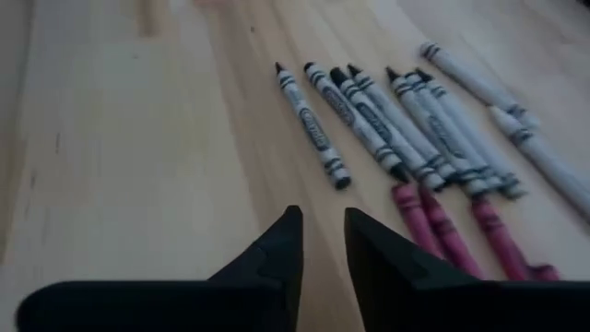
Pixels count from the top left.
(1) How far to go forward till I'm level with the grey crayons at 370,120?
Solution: 6.4 centimetres
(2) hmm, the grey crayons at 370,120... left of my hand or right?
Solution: right
